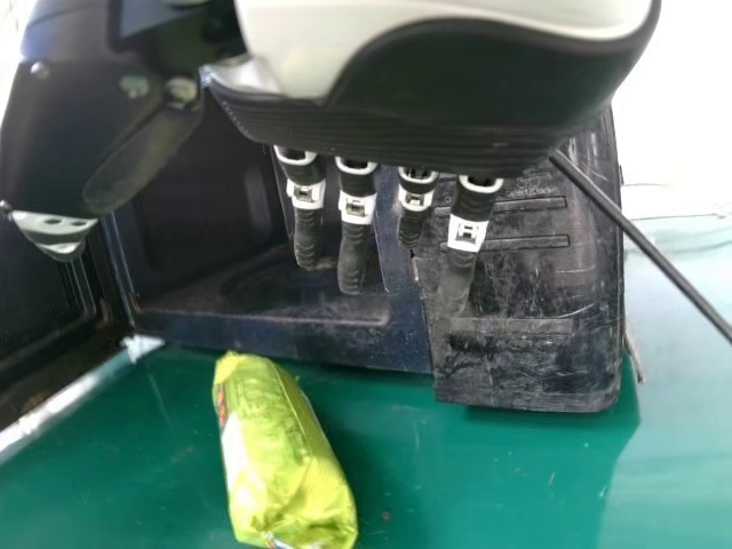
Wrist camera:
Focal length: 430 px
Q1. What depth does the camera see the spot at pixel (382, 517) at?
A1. 17.8 cm

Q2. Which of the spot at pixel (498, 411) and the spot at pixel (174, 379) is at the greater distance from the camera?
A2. the spot at pixel (174, 379)

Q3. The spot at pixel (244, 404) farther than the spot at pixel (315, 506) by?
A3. 4.4 cm

